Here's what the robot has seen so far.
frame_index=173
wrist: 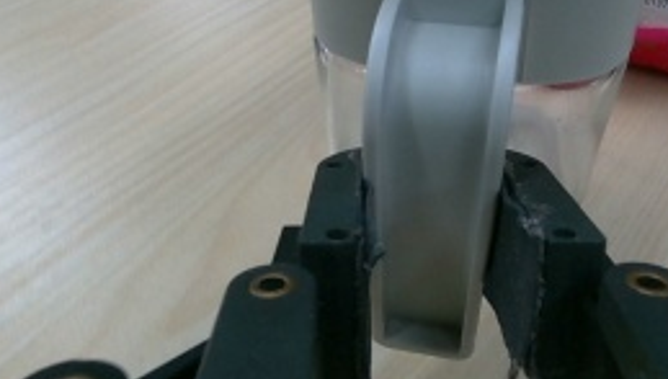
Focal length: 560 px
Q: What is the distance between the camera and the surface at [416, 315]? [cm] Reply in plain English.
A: Looks like 9.7 centimeters.
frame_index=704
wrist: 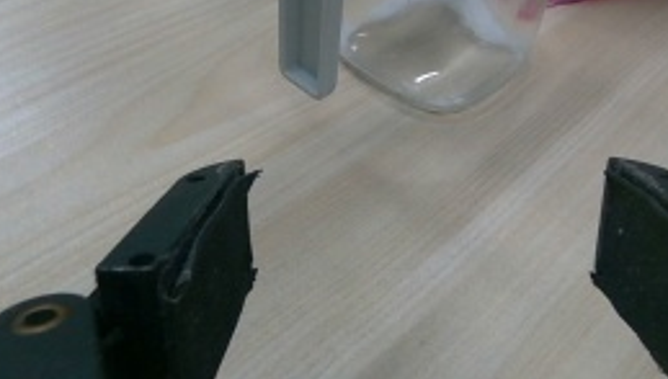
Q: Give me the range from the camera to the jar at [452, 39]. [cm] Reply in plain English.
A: It's 20.4 centimeters away.
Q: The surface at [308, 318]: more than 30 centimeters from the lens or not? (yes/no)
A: No
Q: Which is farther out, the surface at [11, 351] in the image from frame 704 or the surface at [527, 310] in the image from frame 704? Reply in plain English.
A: The surface at [527, 310] in the image from frame 704 is the more distant one.
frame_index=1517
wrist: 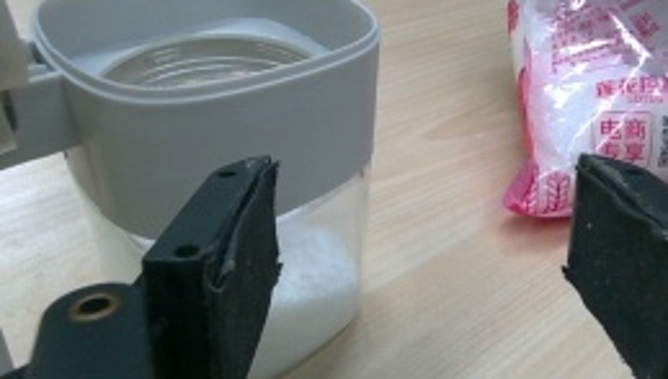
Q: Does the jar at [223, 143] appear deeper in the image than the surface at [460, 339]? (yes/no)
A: No
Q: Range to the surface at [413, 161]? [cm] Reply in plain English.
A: 27.0 centimeters.
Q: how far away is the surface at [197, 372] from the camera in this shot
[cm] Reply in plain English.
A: 7.3 centimeters, roughly.
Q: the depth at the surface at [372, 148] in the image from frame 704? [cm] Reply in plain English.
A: Somewhere near 20.2 centimeters.
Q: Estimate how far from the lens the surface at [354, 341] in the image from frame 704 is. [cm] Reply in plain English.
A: 15.6 centimeters, roughly.
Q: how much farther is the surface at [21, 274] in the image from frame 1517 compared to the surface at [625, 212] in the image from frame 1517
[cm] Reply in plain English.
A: 13.1 centimeters.
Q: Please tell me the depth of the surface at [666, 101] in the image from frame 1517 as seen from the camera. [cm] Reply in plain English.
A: The surface at [666, 101] in the image from frame 1517 sits about 22.7 centimeters away.
